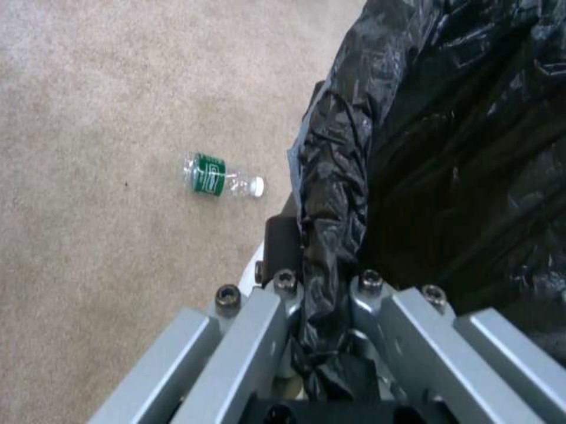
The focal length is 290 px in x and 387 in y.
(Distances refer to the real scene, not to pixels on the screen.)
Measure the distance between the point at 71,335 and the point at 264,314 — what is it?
1.444 ft

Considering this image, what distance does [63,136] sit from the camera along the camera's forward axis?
1.706ft

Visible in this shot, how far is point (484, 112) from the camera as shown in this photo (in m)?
0.177

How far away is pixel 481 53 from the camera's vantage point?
0.159 meters

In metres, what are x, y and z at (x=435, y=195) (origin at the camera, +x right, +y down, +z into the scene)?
(0.108, -0.009, 0.203)

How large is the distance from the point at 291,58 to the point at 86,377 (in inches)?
33.82

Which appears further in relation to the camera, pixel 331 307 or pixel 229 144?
pixel 229 144

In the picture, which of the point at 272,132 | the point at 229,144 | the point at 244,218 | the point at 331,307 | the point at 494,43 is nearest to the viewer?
the point at 331,307

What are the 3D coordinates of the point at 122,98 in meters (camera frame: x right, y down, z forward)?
(-0.345, -0.183, 0.610)

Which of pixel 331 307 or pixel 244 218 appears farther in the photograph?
pixel 244 218

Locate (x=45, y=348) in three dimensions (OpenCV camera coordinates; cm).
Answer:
(-31.9, 13.8, 38.0)

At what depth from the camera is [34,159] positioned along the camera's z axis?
48.1 cm

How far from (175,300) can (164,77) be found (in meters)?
0.426

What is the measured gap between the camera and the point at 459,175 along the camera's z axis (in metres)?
0.195

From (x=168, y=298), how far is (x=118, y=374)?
0.105m

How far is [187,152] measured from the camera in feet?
2.030

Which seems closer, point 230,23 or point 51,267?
point 51,267

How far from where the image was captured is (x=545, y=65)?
0.159m

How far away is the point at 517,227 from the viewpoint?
188 millimetres

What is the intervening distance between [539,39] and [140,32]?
2.651 feet

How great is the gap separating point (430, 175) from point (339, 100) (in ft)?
0.381

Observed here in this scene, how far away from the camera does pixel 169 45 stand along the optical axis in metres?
0.748

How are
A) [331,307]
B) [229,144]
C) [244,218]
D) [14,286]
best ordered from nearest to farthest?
[331,307]
[14,286]
[244,218]
[229,144]
